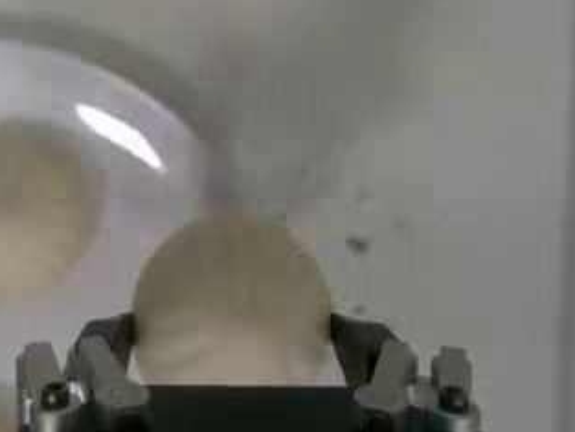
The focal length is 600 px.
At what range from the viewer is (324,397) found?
16.6cm

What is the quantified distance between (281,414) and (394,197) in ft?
1.017

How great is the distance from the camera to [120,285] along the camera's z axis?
0.368 meters

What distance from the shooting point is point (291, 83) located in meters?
0.420

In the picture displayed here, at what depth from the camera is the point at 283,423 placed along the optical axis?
154 millimetres

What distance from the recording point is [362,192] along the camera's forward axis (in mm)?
442

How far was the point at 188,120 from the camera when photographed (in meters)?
0.393

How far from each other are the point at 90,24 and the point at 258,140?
134 millimetres

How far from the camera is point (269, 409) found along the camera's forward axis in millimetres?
158

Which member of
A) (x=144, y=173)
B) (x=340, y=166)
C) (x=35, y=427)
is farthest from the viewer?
(x=340, y=166)

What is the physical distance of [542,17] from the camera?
464 mm

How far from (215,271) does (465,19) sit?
1.046 feet

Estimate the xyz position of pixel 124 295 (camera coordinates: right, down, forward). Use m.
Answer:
(-0.102, 0.049, 0.368)

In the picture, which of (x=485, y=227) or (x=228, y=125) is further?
(x=485, y=227)

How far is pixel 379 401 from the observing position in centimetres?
16.0

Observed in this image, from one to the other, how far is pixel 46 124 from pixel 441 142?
28.4cm

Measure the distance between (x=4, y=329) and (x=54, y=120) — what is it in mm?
130

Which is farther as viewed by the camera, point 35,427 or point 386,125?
point 386,125

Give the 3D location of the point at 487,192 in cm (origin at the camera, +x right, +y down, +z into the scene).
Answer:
(14.8, -1.9, 47.5)

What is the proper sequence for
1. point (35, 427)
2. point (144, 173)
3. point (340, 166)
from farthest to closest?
point (340, 166)
point (144, 173)
point (35, 427)

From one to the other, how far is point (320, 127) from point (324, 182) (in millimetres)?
39

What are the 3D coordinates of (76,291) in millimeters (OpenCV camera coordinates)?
(-131, 47, 360)

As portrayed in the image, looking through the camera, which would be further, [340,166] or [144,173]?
[340,166]
